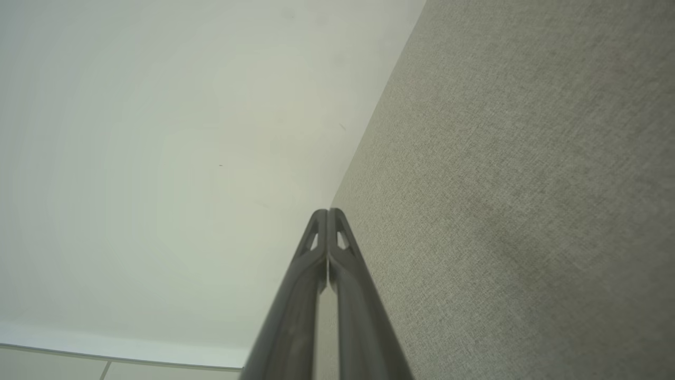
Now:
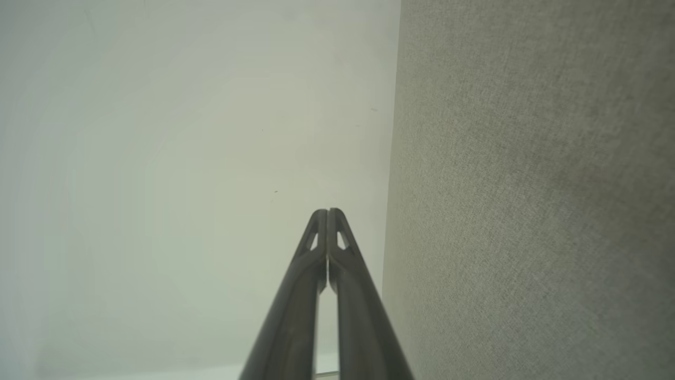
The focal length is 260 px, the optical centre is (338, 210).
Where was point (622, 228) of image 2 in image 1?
[508, 279]
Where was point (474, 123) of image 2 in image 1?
[430, 171]
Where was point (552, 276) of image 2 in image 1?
[450, 304]
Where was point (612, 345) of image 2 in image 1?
[478, 363]
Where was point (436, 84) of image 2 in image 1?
[410, 129]
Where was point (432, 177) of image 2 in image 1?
[380, 203]
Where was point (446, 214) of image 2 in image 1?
[382, 237]
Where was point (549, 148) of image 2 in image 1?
[478, 209]
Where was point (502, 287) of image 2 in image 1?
[410, 306]
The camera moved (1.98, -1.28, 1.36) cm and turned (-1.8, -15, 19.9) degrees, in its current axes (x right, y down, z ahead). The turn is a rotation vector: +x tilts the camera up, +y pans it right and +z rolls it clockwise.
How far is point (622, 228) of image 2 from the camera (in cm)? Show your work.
Match in image 1: (508, 279)
Lens distortion: too large to triangulate
Depth by eye ≈ 9.3 cm
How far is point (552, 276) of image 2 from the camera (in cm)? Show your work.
Match in image 1: (450, 304)
Lens distortion: small
Corrected for the turn = (450, 304) rotated by (1.8, 15, -19.9) degrees = (571, 247)
Shift in y = 247 - 276 = -29 px
Pixels from centre = 247 - 210 = 37 px
Depth = (focal length * move down - pixels from centre * move ahead) / shift = (260 * (-1.28) - 37 * 1.36) / (-29) = (-332.8 - 50.32) / (-29) = -383.12 / (-29) = 13.2 cm
